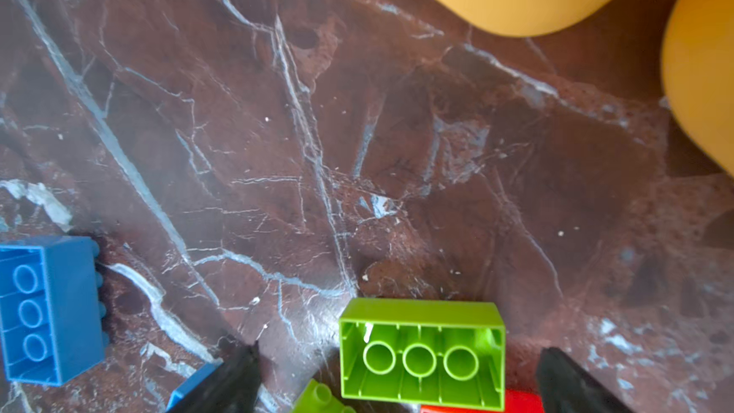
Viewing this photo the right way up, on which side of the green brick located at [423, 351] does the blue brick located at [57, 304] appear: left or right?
Left.
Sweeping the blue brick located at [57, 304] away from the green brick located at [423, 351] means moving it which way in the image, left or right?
Left.
